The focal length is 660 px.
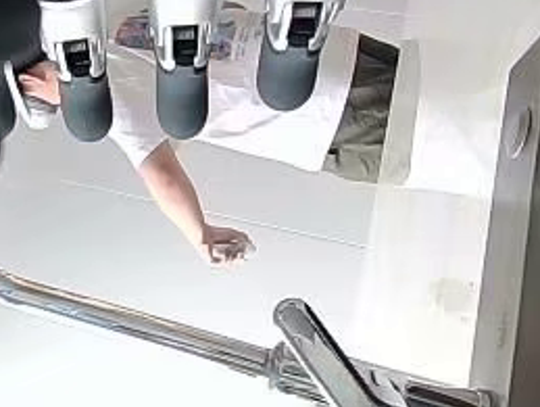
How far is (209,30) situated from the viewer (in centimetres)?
16.7

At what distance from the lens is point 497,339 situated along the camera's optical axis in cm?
45.5

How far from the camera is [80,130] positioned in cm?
18.1

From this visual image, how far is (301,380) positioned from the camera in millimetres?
389

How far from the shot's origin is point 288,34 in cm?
16.2

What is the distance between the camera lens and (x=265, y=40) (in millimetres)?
174

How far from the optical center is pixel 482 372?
468mm

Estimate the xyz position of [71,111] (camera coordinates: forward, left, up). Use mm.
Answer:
(174, 53, 25)

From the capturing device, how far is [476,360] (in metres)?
0.477

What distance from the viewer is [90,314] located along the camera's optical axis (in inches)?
14.82

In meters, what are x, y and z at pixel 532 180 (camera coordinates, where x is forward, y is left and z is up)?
(0.444, -0.151, 0.016)
